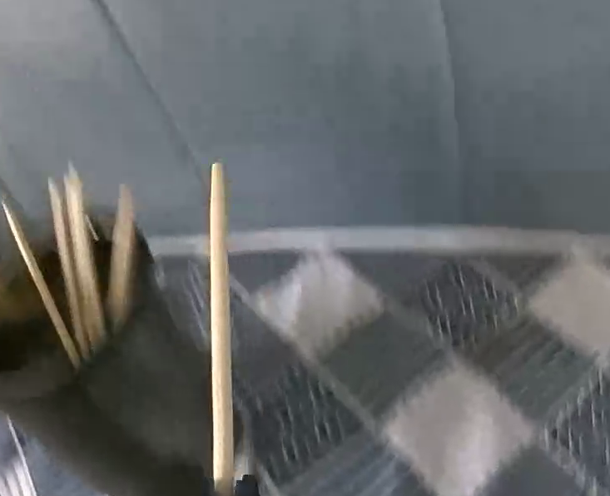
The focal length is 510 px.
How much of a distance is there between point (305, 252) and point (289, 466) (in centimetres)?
18.8

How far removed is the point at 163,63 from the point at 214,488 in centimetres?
29.7

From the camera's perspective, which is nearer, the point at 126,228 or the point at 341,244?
the point at 126,228

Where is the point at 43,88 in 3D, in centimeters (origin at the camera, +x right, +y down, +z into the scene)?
(-19.5, -13.6, 35.3)

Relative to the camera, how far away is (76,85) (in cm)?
34.9

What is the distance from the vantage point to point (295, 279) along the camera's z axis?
411 millimetres

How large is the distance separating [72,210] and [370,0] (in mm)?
206

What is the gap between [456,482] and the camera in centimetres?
26.7

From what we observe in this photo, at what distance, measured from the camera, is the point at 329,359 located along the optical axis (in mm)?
350

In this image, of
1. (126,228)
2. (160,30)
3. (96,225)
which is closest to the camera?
(126,228)

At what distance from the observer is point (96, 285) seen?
0.821ft

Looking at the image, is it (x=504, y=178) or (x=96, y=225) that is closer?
(x=96, y=225)

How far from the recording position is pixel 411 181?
0.37m

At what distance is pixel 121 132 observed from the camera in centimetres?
37.9

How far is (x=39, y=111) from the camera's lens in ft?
1.22

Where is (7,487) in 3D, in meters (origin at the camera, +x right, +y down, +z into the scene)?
(-0.227, 0.177, 0.312)

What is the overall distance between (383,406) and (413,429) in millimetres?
25

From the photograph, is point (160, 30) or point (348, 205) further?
point (348, 205)

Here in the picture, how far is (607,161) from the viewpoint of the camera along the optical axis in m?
0.31

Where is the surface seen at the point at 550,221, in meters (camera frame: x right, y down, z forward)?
(0.191, -0.029, 0.367)

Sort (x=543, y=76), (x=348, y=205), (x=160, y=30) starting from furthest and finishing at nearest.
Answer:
(x=348, y=205), (x=160, y=30), (x=543, y=76)

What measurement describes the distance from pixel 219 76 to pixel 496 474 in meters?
0.30

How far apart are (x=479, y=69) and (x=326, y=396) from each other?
23.4cm
